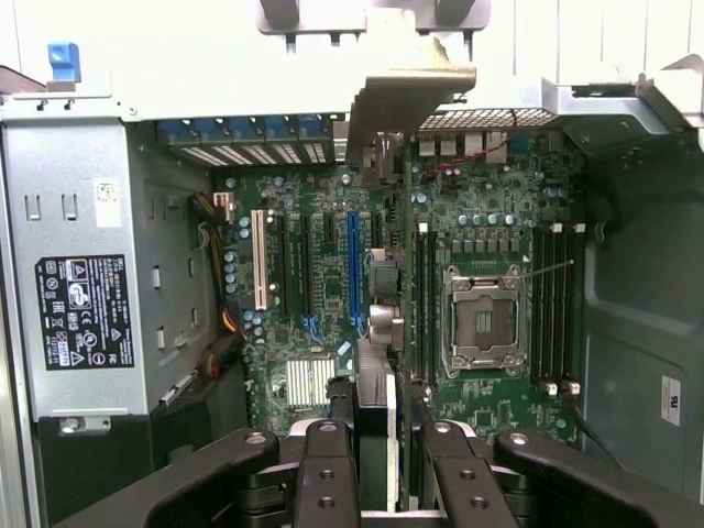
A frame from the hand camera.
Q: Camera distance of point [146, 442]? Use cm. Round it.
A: Looks like 25 cm.
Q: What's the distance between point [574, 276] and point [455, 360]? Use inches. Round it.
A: Looks like 5 in.
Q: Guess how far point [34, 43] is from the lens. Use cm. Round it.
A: Approximately 38 cm.
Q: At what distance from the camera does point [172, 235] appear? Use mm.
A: Roughly 291 mm from the viewpoint.
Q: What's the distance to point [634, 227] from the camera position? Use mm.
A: I'd say 325 mm.
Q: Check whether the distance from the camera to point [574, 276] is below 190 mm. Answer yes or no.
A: no
